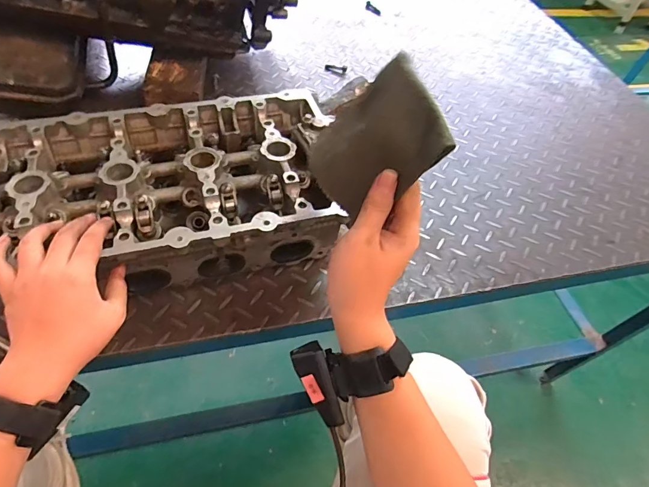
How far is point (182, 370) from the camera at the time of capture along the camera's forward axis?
104.7 cm

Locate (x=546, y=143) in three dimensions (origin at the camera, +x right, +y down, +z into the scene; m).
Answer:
(0.385, -0.174, 0.740)

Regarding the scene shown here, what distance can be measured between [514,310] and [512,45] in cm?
75.9

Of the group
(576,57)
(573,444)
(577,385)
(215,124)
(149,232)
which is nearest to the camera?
(149,232)

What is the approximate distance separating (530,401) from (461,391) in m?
0.803

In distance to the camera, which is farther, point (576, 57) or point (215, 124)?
point (576, 57)

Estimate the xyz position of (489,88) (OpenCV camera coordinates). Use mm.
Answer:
(323, -307, 827)

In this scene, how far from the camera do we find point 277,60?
2.647ft

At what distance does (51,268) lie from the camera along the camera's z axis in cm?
32.6

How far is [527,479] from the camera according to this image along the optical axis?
3.286 feet

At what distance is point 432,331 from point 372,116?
3.062ft

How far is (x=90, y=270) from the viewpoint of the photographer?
33.8cm

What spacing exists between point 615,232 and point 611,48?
72.73 inches

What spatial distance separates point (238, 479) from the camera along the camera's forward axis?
91.0cm

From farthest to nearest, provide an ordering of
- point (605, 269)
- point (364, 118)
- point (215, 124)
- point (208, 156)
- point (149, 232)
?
point (605, 269)
point (215, 124)
point (208, 156)
point (149, 232)
point (364, 118)

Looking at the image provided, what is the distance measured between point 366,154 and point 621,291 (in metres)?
1.341

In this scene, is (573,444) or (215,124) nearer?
(215,124)

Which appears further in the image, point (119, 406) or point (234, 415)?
point (119, 406)

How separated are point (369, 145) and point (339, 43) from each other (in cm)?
63.3

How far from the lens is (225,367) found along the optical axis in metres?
1.077

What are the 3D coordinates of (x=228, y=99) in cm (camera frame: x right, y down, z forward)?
(-12.9, -19.2, 52.7)

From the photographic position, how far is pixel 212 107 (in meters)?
0.524

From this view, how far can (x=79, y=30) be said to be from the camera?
57.2cm
